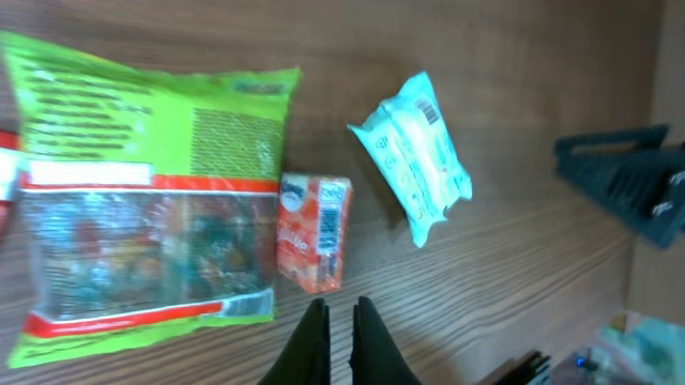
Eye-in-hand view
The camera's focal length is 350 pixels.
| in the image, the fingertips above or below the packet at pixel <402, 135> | below |
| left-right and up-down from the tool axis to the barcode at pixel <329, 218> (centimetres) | left: 1, down: 4 |
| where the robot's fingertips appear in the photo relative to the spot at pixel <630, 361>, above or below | above |
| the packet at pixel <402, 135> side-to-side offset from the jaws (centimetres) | right: 5 |
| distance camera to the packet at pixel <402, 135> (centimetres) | 27 |
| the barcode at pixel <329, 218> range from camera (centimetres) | 21 |
